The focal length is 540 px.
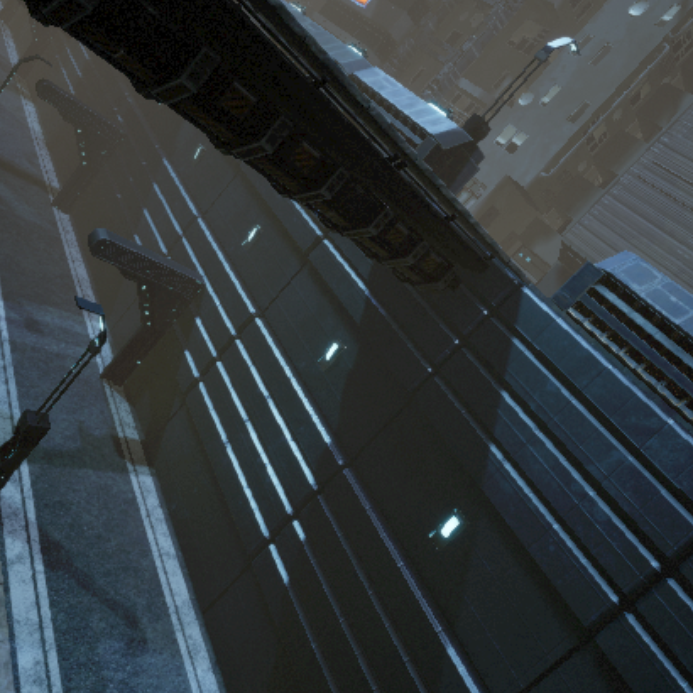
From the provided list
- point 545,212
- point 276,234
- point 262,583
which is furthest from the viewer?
point 545,212

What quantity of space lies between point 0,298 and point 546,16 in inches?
1253

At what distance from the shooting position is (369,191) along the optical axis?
10396mm

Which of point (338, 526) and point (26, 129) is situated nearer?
point (338, 526)

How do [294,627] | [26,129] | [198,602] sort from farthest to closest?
[26,129], [198,602], [294,627]

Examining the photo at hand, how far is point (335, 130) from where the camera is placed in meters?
8.33

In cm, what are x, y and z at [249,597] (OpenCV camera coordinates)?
(-232, 633, 1409)

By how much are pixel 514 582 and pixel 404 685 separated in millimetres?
3049

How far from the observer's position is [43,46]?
1513 inches

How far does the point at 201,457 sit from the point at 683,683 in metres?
13.2

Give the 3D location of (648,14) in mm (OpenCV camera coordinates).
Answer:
(15244, -16712, 25365)

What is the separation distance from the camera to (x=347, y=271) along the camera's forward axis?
1506 cm

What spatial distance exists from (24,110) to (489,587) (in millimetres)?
37588

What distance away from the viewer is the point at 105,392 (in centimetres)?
1954

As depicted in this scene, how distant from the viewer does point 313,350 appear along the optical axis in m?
15.3

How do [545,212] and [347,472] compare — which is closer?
[347,472]

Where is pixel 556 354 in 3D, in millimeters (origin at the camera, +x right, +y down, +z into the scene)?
(4350, 157, 10573)

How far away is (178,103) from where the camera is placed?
774 cm

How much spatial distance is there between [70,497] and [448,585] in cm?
1026

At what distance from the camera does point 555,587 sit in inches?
368

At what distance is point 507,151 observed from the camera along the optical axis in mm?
28527

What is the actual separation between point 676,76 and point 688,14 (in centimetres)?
553

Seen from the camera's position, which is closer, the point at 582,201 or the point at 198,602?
the point at 198,602
